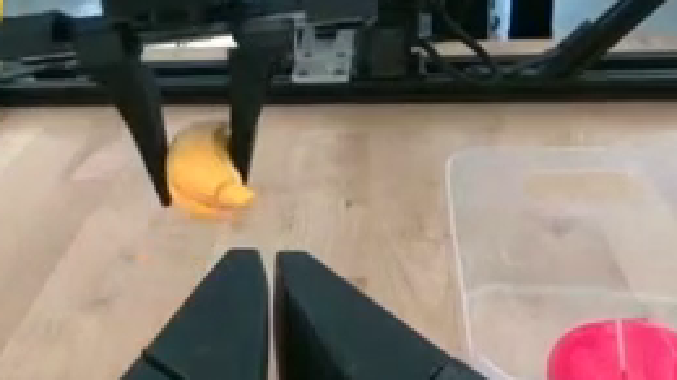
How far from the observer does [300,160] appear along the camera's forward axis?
645 mm

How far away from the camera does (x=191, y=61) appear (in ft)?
2.614

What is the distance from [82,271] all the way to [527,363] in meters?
0.257

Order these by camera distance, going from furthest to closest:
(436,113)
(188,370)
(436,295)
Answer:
(436,113) → (436,295) → (188,370)

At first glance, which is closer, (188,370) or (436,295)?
(188,370)

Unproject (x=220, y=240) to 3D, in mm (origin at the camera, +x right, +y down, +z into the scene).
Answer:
(-76, 32, 535)

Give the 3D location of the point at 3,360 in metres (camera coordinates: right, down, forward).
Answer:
(-0.174, 0.089, 0.421)

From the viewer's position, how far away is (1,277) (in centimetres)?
49.4

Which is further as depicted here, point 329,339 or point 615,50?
point 615,50

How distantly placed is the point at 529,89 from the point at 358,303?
0.680m

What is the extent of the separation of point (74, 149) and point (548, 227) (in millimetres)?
366

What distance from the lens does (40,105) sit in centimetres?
76.0

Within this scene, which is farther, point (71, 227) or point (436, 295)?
point (71, 227)

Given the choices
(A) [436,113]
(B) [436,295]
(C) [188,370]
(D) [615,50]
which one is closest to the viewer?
(C) [188,370]

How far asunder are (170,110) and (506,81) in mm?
292

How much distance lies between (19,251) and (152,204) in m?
0.099

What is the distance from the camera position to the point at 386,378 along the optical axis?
73 mm

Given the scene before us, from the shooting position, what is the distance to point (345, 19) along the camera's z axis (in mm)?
379

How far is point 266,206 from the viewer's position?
1.885 feet

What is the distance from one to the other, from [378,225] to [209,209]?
19.2cm

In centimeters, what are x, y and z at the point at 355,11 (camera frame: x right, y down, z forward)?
(0.6, -7.9, 37.8)

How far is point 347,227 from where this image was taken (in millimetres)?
549

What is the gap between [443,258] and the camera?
1.695 feet
